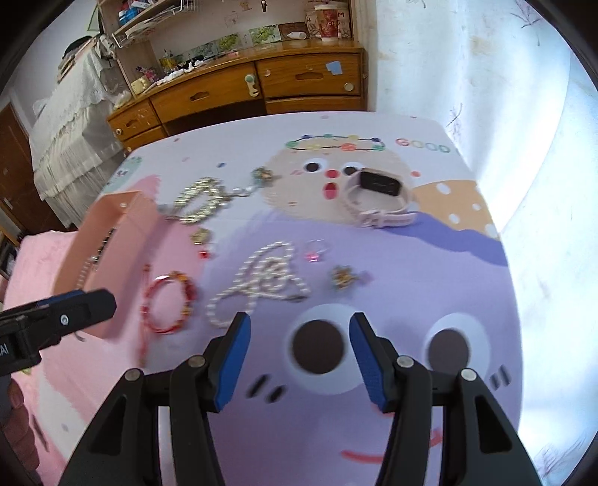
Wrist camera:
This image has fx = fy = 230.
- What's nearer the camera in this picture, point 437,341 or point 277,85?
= point 437,341
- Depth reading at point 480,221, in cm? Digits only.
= 18.4
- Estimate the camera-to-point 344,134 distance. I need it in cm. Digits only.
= 28.2
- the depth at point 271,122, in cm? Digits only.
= 32.9
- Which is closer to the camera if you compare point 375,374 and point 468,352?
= point 375,374
